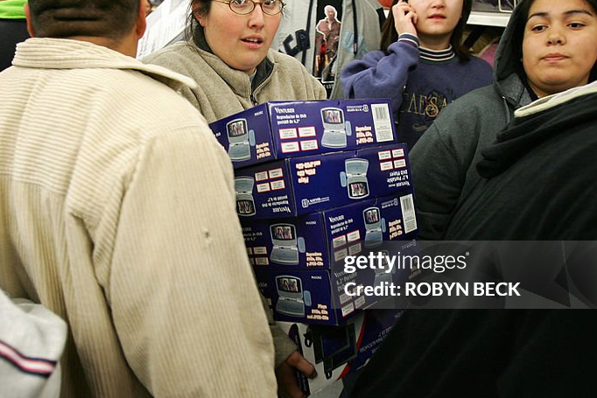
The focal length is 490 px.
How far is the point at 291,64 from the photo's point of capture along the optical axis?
175 centimetres

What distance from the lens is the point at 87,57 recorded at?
0.83 m

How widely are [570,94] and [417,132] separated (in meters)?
1.15

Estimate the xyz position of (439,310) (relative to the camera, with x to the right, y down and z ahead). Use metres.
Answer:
(0.24, 0.19, 0.91)

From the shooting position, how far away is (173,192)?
0.76 meters

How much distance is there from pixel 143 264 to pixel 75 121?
0.26 m

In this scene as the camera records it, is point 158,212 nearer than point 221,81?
Yes

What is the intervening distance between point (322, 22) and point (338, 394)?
6.04ft

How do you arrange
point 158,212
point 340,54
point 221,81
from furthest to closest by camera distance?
point 340,54
point 221,81
point 158,212

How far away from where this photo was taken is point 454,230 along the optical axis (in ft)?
3.47

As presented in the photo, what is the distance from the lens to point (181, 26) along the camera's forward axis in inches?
82.4

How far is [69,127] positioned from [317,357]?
28.5 inches

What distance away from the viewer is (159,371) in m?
0.78

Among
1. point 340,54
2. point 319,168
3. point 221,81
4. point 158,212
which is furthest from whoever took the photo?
point 340,54

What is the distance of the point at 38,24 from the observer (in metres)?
0.87

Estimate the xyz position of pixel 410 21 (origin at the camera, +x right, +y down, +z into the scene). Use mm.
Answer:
(448, -724, 2043)

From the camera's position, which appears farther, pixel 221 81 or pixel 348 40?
pixel 348 40

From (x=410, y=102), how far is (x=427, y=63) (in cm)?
19

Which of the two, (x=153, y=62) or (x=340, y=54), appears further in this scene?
(x=340, y=54)

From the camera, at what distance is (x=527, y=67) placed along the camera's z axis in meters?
1.68

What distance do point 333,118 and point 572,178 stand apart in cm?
52

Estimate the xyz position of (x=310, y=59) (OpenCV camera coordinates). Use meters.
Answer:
(0.06, -0.73, 2.56)

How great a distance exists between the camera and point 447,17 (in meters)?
2.06
